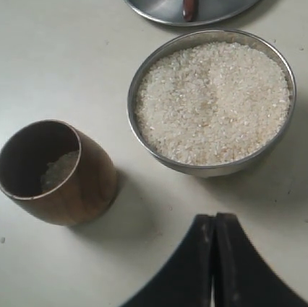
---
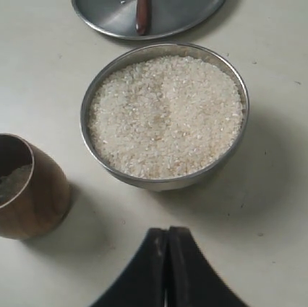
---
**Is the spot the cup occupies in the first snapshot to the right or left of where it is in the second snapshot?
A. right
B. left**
A. right

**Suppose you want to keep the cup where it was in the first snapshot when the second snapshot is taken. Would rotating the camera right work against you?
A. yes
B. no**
A. yes

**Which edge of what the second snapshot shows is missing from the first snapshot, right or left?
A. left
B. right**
B. right

